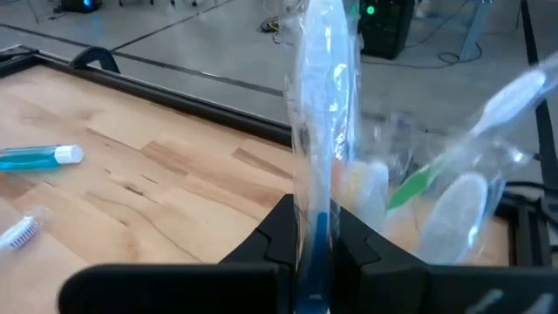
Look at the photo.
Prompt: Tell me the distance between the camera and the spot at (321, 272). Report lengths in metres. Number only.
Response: 0.07

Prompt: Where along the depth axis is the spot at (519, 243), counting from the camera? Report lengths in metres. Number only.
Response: 0.24

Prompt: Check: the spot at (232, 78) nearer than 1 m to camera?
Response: No

